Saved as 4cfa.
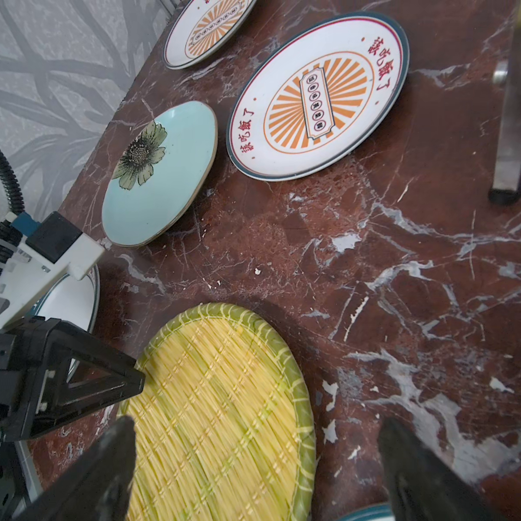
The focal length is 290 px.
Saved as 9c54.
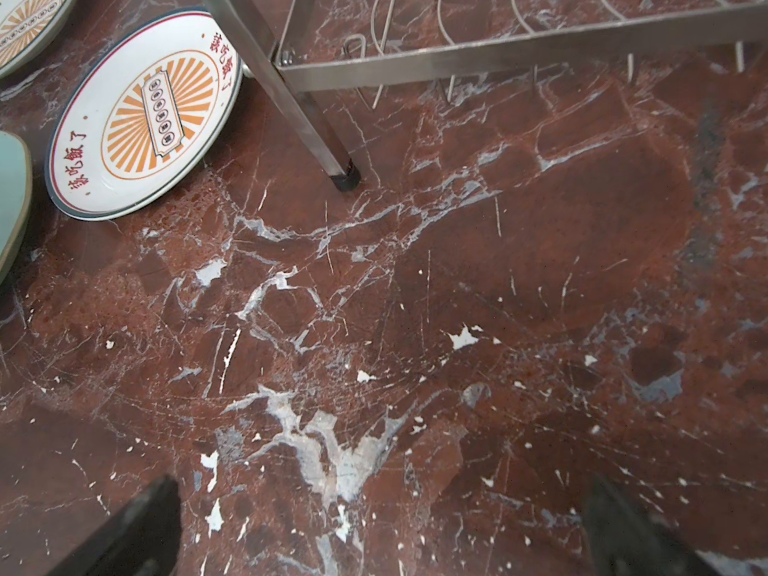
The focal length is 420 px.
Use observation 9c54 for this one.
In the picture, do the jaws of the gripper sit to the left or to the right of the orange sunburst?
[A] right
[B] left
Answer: A
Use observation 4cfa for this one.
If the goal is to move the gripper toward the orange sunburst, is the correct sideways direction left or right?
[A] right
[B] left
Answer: A
